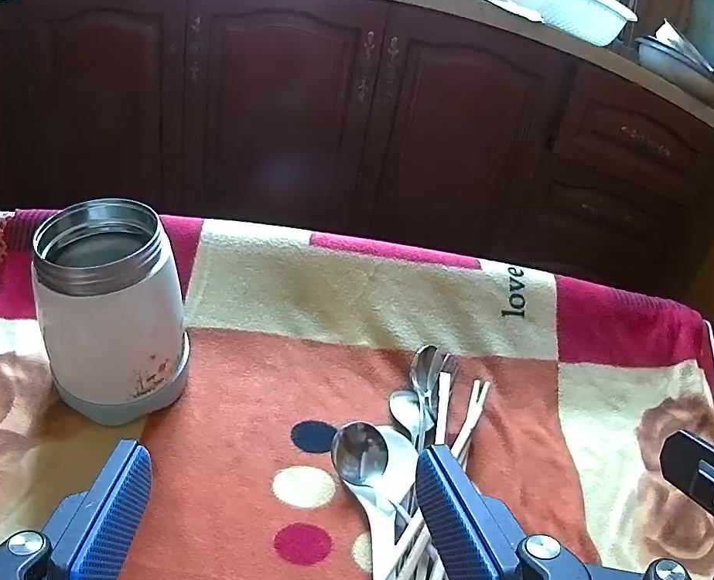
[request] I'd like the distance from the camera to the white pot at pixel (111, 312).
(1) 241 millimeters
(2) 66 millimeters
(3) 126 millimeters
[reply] 1
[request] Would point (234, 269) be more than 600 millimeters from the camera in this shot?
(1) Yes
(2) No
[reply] 2
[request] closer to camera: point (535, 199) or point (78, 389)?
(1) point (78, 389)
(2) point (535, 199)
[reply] 1
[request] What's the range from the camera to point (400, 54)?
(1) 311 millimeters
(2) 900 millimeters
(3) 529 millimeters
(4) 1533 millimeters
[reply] 2
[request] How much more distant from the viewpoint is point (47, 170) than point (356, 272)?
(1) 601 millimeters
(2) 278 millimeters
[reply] 1
